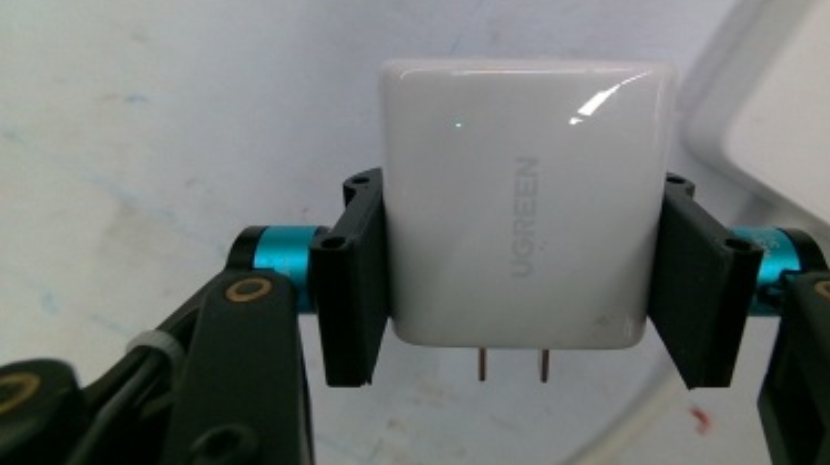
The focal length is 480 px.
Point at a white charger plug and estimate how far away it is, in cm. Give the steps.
Location: (525, 140)
Endpoints: (528, 63), (528, 346)
Size in the image = 346 - 63 = 283 px
Physical size ≈ 5.0 cm
Depth = focal length * physical size / size in the image = 480 * 5.0 / 283 = 8.5 cm
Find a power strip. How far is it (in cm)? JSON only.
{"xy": [813, 120], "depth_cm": 13.0}
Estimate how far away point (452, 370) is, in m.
0.18
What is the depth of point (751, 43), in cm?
14.6
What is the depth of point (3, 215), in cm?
18.2
